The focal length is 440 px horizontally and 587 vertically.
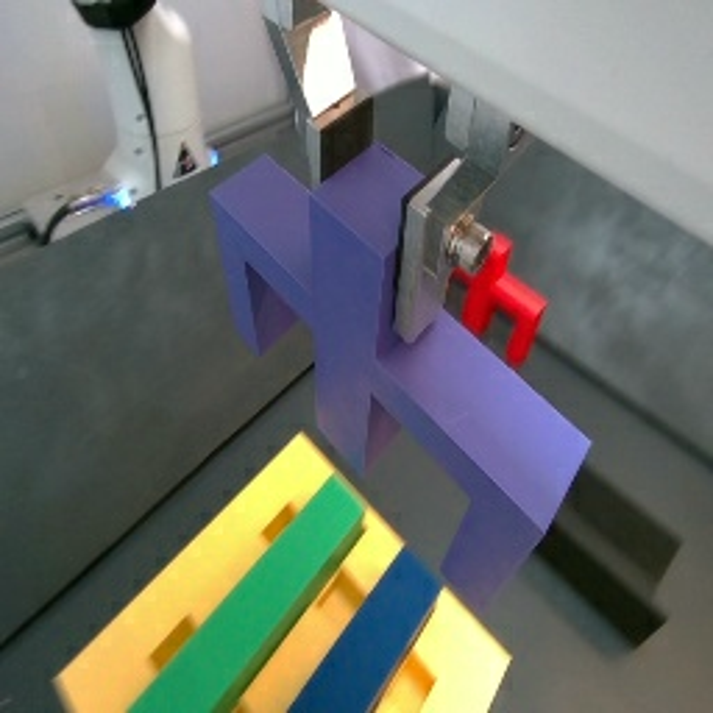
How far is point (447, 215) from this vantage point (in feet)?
0.353

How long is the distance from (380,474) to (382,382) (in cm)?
33.6

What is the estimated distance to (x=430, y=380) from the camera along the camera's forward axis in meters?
0.144

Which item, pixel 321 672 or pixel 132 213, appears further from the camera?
pixel 132 213

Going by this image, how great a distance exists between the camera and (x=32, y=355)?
0.372m

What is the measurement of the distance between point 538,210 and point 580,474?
0.307 metres

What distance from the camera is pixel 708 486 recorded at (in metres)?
0.496

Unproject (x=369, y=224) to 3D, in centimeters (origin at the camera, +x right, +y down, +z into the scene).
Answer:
(0.6, -3.0, 12.8)

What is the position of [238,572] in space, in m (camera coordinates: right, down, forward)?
(-0.088, 0.128, 0.347)

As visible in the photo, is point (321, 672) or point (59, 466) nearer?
point (321, 672)

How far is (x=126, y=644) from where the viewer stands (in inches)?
12.28

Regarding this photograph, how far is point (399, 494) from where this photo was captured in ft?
1.511

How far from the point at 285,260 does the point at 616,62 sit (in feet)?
0.415

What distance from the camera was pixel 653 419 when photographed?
1.775 ft

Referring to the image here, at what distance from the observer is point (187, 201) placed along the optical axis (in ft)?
1.514

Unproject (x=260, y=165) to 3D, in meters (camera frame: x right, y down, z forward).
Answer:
(-0.039, -0.065, 0.194)

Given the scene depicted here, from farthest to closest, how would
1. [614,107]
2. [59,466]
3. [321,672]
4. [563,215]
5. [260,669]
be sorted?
[563,215], [59,466], [260,669], [321,672], [614,107]

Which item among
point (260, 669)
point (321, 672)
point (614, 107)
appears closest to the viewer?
point (614, 107)

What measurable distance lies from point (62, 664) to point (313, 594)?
0.211 meters

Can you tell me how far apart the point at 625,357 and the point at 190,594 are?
1.795 feet

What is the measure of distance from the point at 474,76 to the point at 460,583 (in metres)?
0.150

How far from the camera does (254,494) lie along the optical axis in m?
0.386
